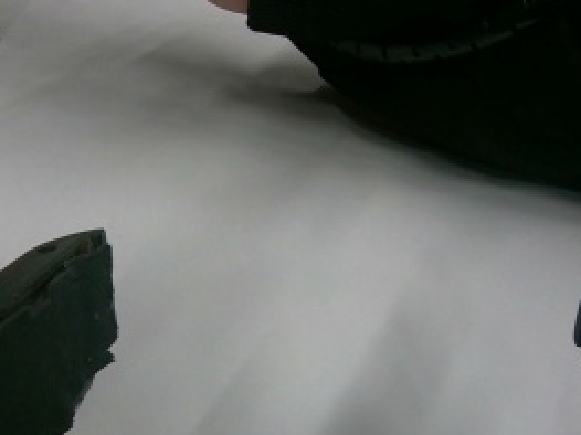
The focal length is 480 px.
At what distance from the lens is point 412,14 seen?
0.169 m

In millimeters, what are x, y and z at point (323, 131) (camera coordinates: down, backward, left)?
(-38, -215, -15)

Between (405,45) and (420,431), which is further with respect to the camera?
(405,45)

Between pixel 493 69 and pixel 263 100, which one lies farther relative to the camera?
pixel 263 100

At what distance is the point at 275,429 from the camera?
0.423ft

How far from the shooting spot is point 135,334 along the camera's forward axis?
0.141 meters

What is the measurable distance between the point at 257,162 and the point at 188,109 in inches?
1.65

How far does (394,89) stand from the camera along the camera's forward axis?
0.645 feet

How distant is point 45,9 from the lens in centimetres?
24.1

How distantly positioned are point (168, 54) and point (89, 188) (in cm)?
9.2

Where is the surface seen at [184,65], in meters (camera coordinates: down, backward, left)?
(-0.072, -0.231, 0.050)

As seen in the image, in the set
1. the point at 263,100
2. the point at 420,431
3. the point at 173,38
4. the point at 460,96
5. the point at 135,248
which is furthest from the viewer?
the point at 173,38

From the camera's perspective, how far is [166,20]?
0.253 metres

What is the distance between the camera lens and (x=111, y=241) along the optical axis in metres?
0.160

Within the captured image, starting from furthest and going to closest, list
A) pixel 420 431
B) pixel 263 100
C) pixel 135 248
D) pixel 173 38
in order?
1. pixel 173 38
2. pixel 263 100
3. pixel 135 248
4. pixel 420 431

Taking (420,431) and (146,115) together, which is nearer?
(420,431)

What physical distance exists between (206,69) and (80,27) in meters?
0.066

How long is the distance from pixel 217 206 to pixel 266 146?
0.130ft

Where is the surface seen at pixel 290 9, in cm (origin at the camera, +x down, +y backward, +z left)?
(-7.6, -17.8, 0.0)

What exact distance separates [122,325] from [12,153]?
0.085m

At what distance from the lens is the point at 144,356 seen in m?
0.137

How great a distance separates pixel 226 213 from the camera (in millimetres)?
176
